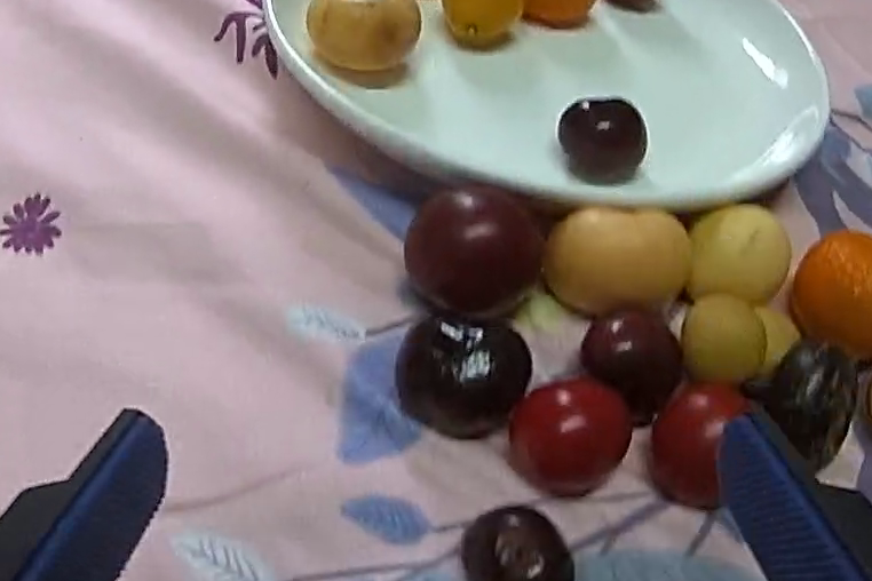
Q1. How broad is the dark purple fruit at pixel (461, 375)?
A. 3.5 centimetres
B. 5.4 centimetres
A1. A.

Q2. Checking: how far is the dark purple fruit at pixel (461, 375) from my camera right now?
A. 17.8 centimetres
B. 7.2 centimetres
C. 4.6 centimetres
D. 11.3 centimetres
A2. A.

